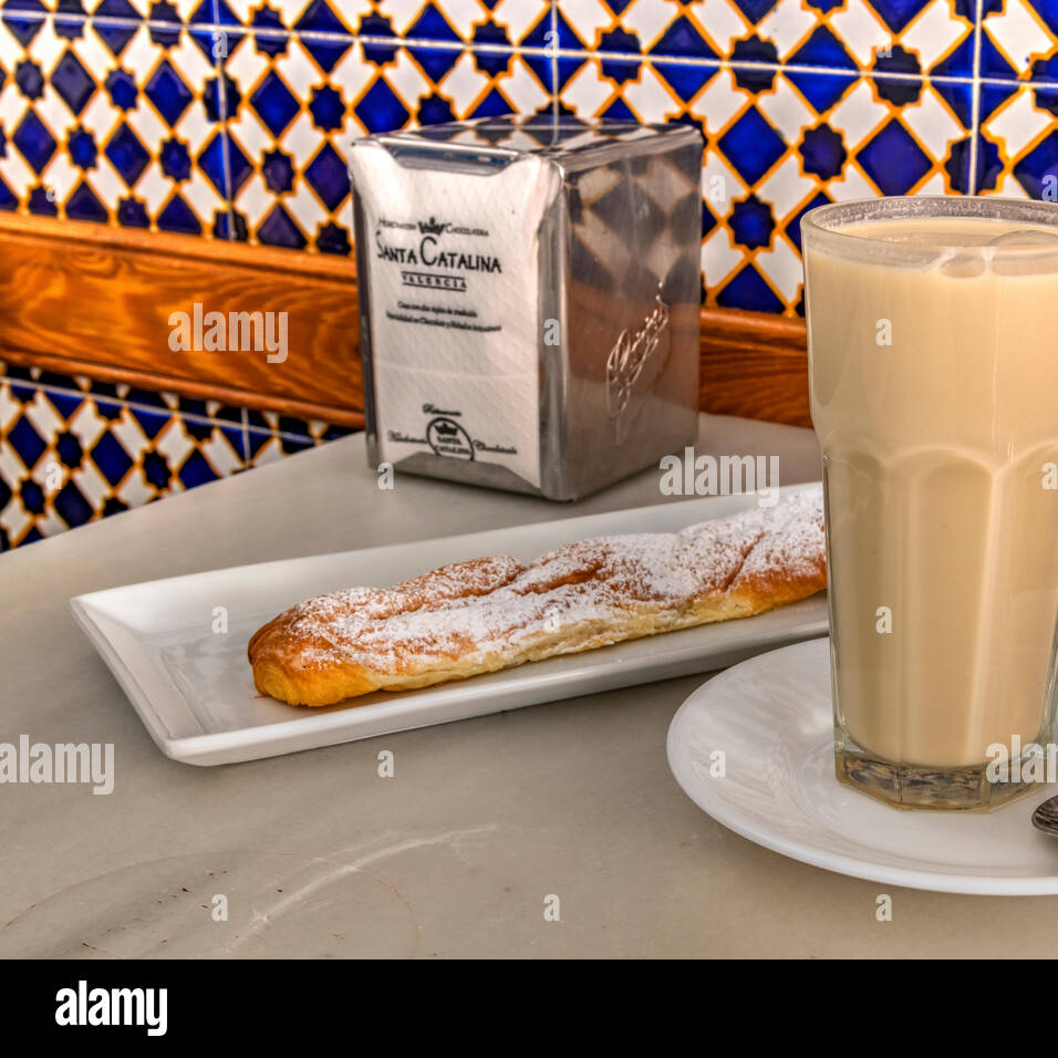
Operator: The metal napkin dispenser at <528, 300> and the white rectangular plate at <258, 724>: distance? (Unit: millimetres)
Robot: Approx. 225 mm.
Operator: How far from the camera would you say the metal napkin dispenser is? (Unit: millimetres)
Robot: Approx. 734 mm.
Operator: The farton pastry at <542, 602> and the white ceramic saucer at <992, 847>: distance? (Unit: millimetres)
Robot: Approx. 161 mm.
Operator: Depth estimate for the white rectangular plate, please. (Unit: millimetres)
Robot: Approx. 558 mm.
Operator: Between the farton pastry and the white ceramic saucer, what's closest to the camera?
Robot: The white ceramic saucer.
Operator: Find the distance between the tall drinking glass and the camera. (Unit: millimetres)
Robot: Approx. 514 mm.
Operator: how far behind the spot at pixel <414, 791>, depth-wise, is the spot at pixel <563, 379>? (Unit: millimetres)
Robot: Approx. 199 mm.
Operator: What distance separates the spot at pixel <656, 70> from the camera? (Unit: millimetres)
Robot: Approx. 863 mm.
